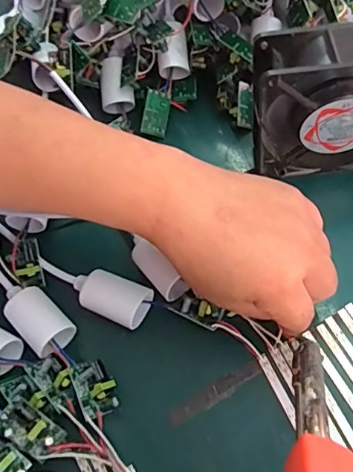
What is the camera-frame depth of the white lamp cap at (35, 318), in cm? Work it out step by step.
Edge pixels: (11, 291), (63, 348)
Physical size across the view ≈ 5.3 cm
Size in the image = √((63 − 11)² + (348 − 291)²) = 77 px
Focal length ≈ 470 px
Distance from the camera = focal length × physical size ÷ size in the image = 470 × 5.3 ÷ 77 = 32.4 cm
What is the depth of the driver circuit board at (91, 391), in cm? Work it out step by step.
Edge pixels: (83, 362), (107, 415)
Physical size across the view ≈ 3.8 cm
Size in the image = √((107 − 83)² + (415 − 362)²) = 58 px
Distance from the camera = focal length × physical size ÷ size in the image = 470 × 3.8 ÷ 58 = 30.8 cm
